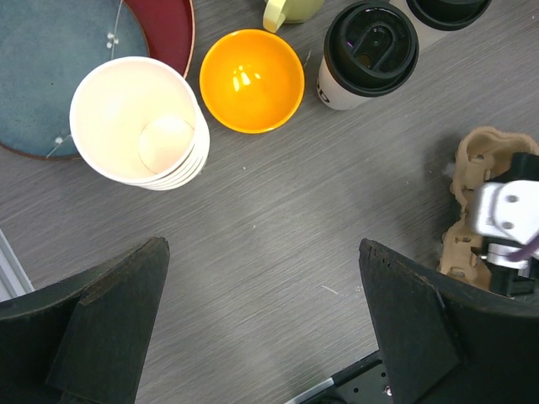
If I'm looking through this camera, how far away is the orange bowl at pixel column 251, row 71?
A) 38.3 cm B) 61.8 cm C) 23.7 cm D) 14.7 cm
A
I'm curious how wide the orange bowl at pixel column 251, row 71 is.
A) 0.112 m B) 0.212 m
A
